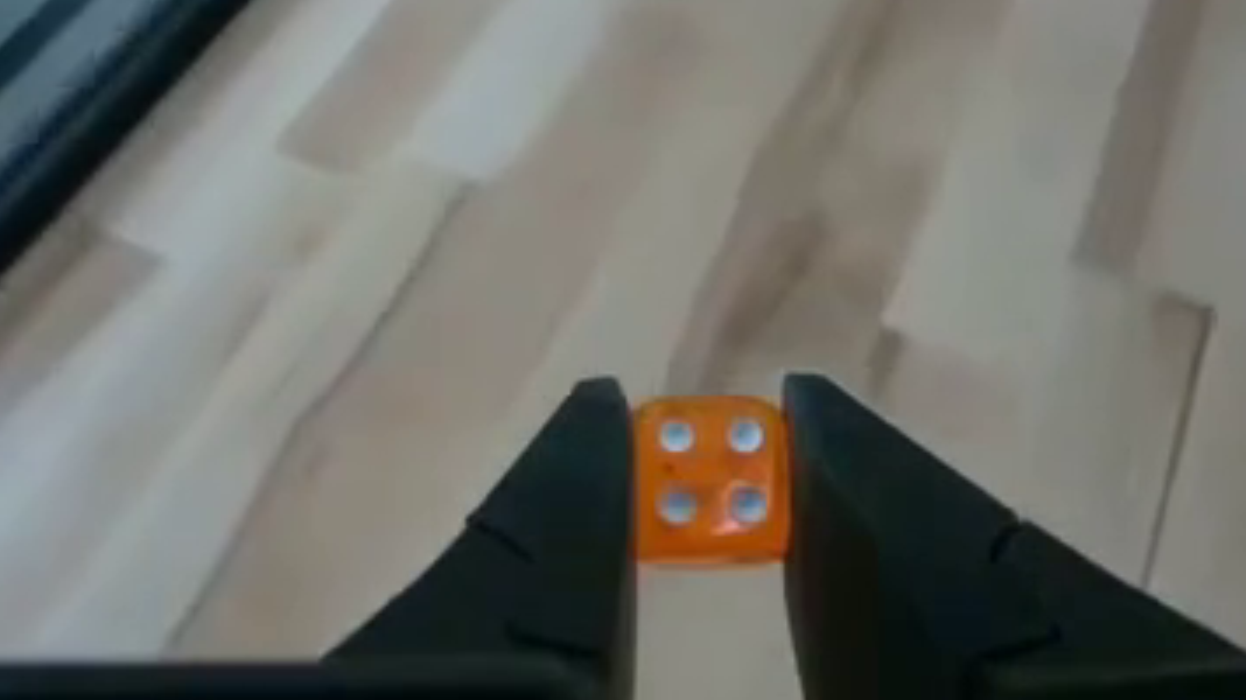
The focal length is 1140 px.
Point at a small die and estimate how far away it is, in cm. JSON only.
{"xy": [708, 484], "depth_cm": 9.6}
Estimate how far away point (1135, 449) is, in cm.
31.0
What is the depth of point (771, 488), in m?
0.096
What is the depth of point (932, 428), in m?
0.319
